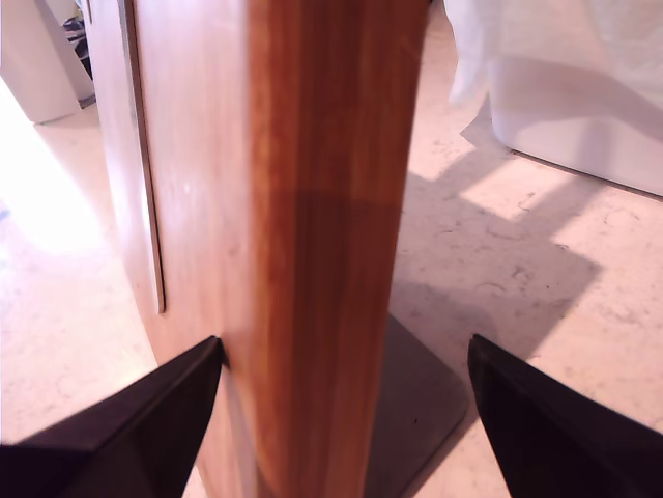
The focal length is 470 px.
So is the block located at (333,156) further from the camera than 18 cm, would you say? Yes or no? no
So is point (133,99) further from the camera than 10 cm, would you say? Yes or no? yes
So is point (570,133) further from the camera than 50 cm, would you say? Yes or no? no
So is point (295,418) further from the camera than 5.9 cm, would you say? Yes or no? yes
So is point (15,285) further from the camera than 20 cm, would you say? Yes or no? yes
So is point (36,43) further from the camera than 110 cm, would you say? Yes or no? no
